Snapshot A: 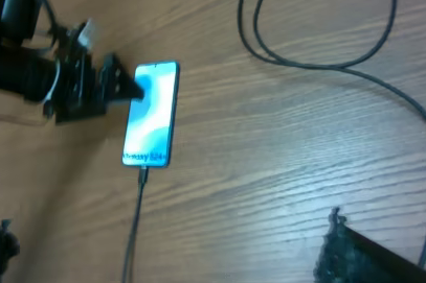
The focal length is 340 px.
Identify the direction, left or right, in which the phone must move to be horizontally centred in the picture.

Right

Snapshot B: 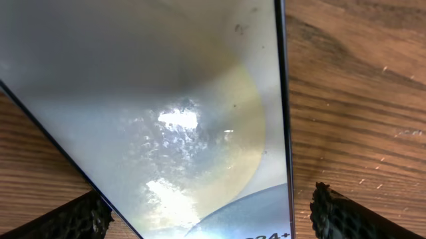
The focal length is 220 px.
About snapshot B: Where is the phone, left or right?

Left

